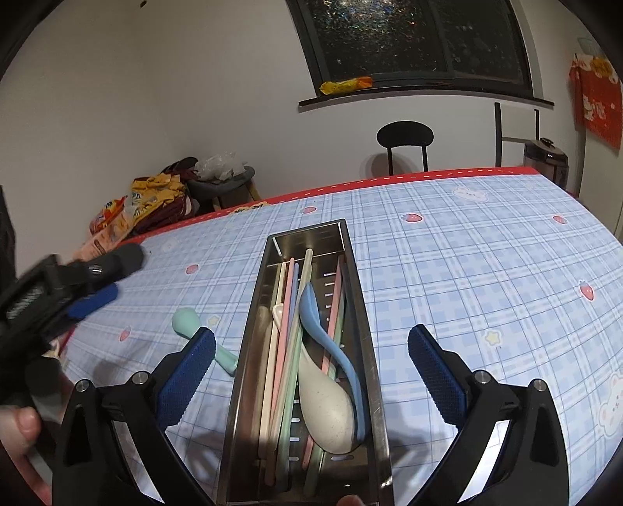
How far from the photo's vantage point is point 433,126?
94.4cm

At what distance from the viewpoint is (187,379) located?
0.08 metres

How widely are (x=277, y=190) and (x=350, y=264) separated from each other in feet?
3.70

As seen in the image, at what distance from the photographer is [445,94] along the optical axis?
2.717 ft

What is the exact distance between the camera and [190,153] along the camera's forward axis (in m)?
1.14

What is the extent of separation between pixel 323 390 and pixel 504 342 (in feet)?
0.51

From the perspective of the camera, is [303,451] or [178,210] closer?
[303,451]

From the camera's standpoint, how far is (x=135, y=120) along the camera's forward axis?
2.674 ft

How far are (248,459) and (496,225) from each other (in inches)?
14.77

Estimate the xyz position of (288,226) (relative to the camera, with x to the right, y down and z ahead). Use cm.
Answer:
(-3.5, -5.4, 39.2)

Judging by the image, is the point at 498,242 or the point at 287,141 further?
the point at 287,141

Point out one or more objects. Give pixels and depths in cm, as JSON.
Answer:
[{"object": "blue spoon", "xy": [320, 333], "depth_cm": 17.8}, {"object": "steel utensil tray", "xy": [356, 280], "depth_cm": 19.6}, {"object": "mint green spoon", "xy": [191, 325], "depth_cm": 24.0}, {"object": "cream spoon", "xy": [325, 409], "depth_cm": 13.4}, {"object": "black chair", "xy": [405, 140], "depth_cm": 85.5}, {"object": "table", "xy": [487, 272], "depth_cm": 20.4}]

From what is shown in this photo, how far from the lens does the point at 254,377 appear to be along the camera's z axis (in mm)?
159

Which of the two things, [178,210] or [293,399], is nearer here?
[293,399]

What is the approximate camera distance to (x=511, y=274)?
0.19m

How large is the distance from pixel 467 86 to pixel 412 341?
1.35 metres

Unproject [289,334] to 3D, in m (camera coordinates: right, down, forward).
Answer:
(-0.018, 0.065, 0.201)

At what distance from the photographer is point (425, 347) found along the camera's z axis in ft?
0.29
